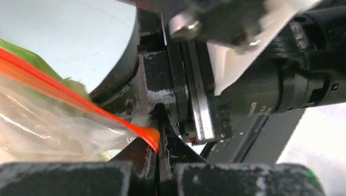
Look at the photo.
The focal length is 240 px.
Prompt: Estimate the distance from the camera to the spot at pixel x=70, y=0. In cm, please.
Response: 36.8 cm

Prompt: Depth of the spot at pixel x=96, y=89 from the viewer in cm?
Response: 16.5 cm

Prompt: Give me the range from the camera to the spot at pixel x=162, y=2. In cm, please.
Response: 5.6 cm

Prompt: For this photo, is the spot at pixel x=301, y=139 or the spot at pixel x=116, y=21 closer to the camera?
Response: the spot at pixel x=116, y=21

